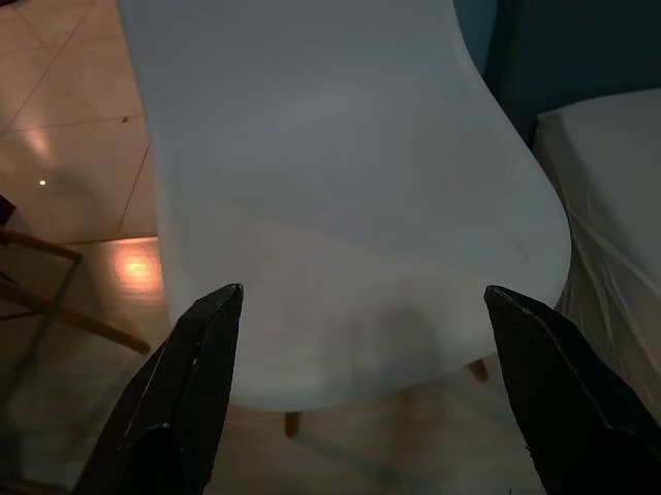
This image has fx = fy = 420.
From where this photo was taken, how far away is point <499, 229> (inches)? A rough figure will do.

16 in

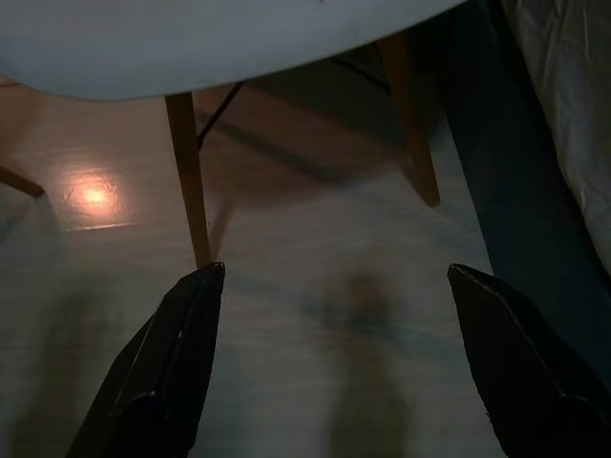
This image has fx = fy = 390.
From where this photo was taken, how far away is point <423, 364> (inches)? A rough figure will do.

19 in

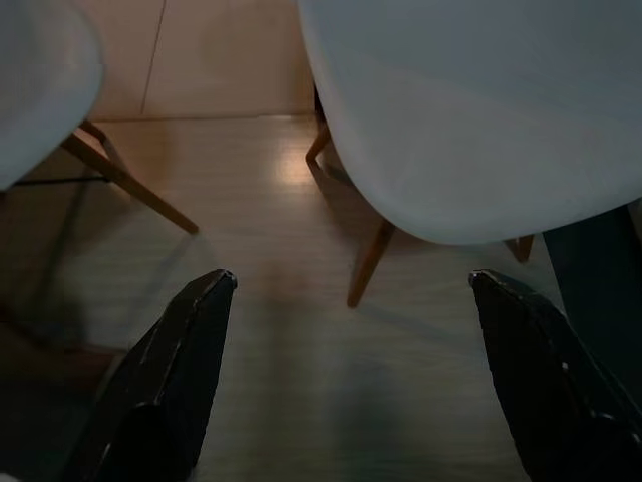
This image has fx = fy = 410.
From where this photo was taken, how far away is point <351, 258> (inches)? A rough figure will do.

33 in

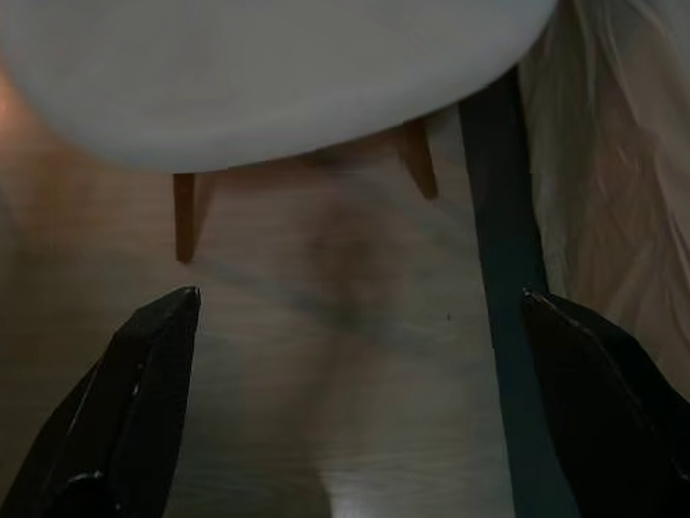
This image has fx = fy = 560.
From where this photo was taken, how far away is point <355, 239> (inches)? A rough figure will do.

31 in

